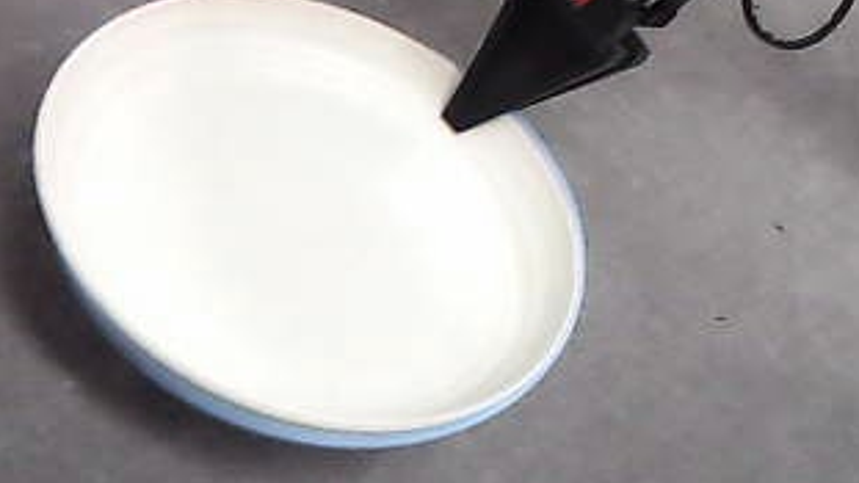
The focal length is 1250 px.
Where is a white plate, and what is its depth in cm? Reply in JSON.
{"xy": [321, 263], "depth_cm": 51.3}
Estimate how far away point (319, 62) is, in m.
0.555
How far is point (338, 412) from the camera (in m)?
0.473
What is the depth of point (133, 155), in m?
0.495
